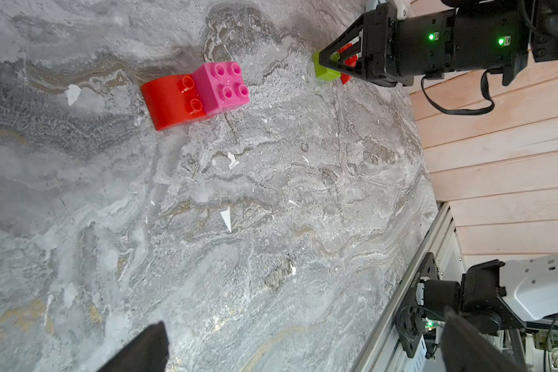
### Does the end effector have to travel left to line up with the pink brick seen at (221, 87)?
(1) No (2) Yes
2

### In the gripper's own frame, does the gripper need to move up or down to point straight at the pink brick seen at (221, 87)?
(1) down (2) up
2

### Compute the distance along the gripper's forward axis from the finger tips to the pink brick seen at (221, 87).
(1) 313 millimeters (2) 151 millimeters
2

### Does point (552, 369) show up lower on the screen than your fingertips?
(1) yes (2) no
1

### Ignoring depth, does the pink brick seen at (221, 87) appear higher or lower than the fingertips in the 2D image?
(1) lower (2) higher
2

